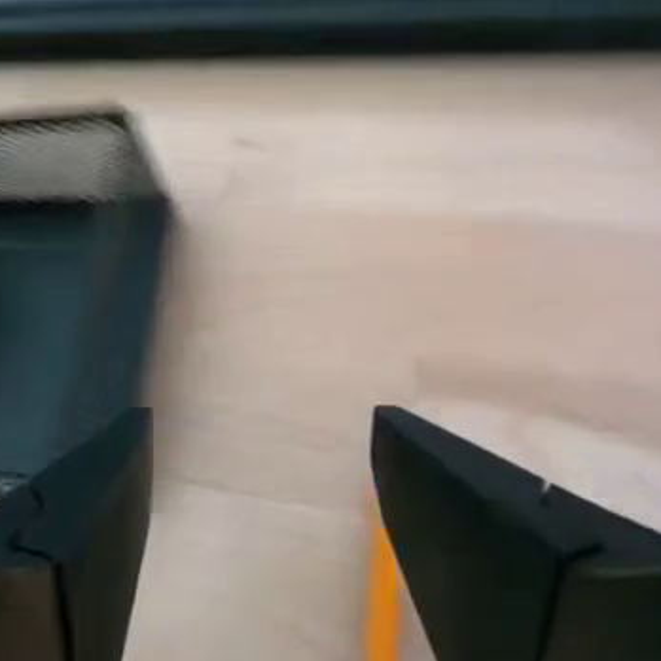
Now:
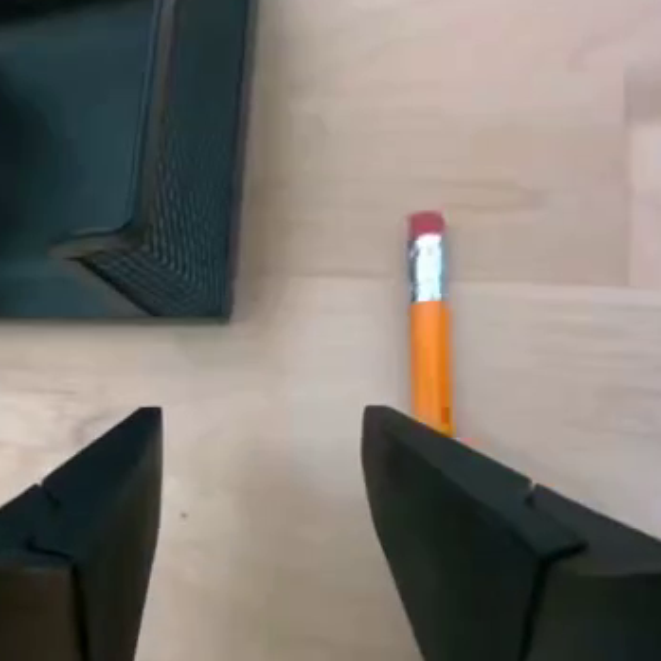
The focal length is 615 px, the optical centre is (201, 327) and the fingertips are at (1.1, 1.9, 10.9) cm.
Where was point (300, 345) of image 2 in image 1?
[179, 538]
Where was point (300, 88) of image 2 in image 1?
[198, 327]
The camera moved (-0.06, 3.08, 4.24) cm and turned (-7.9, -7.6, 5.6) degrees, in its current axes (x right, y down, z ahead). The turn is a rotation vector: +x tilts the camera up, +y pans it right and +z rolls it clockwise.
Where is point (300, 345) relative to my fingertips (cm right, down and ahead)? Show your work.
In image 1: (179, 538)
Lens distortion: small
Corrected for the turn = (179, 538) rotated by (7.9, 7.6, -5.6) degrees = (276, 445)
Disparity in y = 445 - 345 = 100 px
Pixels from centre = 445 - 327 = 118 px
Depth = (focal length * move down - pixels from centre * move ahead) / disparity = (615 * 3.08 - 118 * 4.24) / 100 = (1894.2 - 500.32) / 100 = 1393.88 / 100 = 13.9 cm
Right of the camera = (x - centre x) * depth / focal length = (300 - 201) * 13.9 / 615 = 2.2 cm
Down from the camera = (y - centre y) * depth / focal length = (345 - 327) * 13.9 / 615 = 0.4 cm
From the fingertips = (right, down, depth) - fingertips = (2.2, 0.4, 13.9) - (1.1, 1.9, 10.9) = (1.1, -1.5, 3.0) cm
Between the fingers? no
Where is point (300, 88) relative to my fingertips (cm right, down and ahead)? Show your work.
In image 1: (198, 327)
Lens distortion: small
Corrected for the turn = (198, 327) rotated by (7.9, 7.6, -5.6) degrees = (276, 238)
Disparity in y = 238 - 88 = 150 px
Pixels from centre = 238 - 327 = -89 px
Depth = (focal length * move down - pixels from centre * move ahead) / disparity = (615 * 3.08 - (-89) * 4.24) / 150 = (1894.2 - (-377.36)) / 150 = 2271.56 / 150 = 15.1 cm
Right of the camera = (x - centre x) * depth / focal length = (300 - 201) * 15.1 / 615 = 2.4 cm
Down from the camera = (y - centre y) * depth / focal length = (88 - 327) * 15.1 / 615 = -5.9 cm
From the fingertips = (right, down, depth) - fingertips = (2.4, -5.9, 15.1) - (1.1, 1.9, 10.9) = (1.3, -7.8, 4.2) cm
Between the fingers? no
